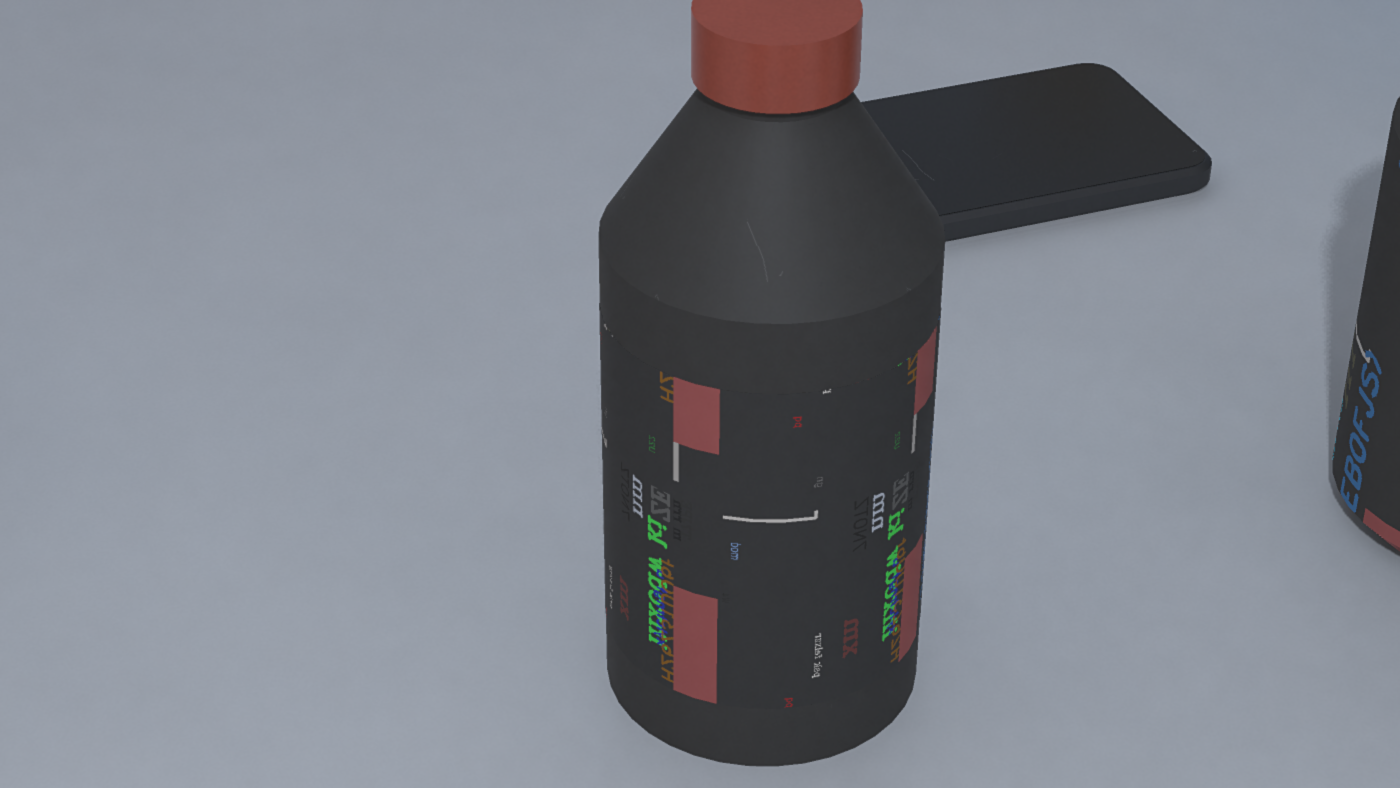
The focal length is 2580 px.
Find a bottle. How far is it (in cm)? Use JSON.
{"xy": [768, 400], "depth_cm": 45.8}
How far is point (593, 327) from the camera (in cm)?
63.9
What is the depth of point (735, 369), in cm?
45.5
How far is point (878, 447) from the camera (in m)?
0.472
